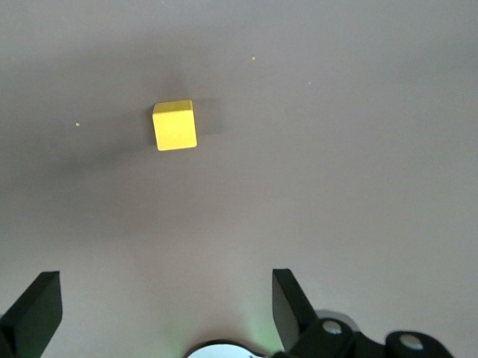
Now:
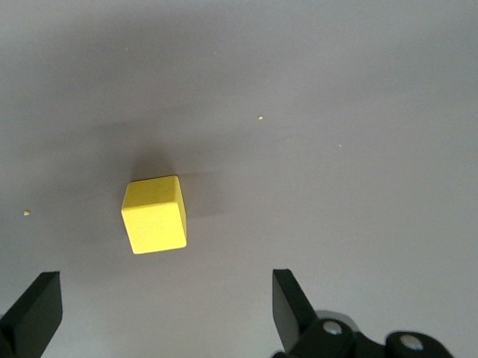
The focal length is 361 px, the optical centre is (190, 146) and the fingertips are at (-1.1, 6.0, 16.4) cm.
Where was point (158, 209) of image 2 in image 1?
[178, 115]
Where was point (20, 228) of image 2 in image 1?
[71, 137]
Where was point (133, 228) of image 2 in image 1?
[159, 130]
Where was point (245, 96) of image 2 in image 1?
[243, 42]
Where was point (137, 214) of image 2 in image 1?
[163, 119]
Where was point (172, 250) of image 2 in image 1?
[186, 149]
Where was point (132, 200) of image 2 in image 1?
[159, 110]
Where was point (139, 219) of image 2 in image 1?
[164, 123]
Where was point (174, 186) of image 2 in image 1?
[190, 104]
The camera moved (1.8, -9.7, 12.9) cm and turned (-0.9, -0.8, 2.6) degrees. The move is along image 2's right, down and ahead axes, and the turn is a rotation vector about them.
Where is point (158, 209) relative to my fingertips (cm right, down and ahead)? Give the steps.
Same point in image 1: (178, 115)
Lens distortion: small
Corrected for the turn = (178, 115) rotated by (0.9, 0.8, -2.6) degrees = (182, 110)
Parallax in y = 110 - 209 = -99 px
Pixels from centre = 110 - 146 = -36 px
Depth = (focal length × move down - pixels from centre × move ahead) / parallax = (361 × (-9.7) - (-36) × 12.9) / (-99) = (-3501.7 - (-464.4)) / (-99) = -3037.3 / (-99) = 30.7 cm
Right of the camera = (x - centre x) × depth / focal length = (158 - 190) × 30.7 / 361 = -2.7 cm
Down from the camera = (y - centre y) × depth / focal length = (209 - 146) × 30.7 / 361 = 5.4 cm
From the fingertips = (right, down, depth) - fingertips = (-2.7, 5.4, 30.7) - (-1.1, 6.0, 16.4) = (-1.6, -0.6, 14.3) cm
If I closed now, would that point be between the fingertips? no
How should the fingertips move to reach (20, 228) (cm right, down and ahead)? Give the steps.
Same point in image 1: (71, 137)
Lens distortion: small
Corrected for the turn = (71, 137) rotated by (0.9, 0.8, -2.6) degrees = (76, 137)
Parallax in y = 137 - 228 = -91 px
Pixels from centre = 137 - 146 = -9 px
Depth = (focal length × move down - pixels from centre × move ahead) / parallax = (361 × (-9.7) - (-9) × 12.9) / (-91) = (-3501.7 - (-116.1)) / (-91) = -3385.6 / (-91) = 37.2 cm
Right of the camera ≈ -17.6 cm
Down from the camera ≈ 8.6 cm
From the fingertips = (right, down, depth) - fingertips = (-17.6, 8.6, 37.2) - (-1.1, 6.0, 16.4) = (-16.5, 2.6, 20.8) cm
If I closed now, would that point be between the fingertips? no
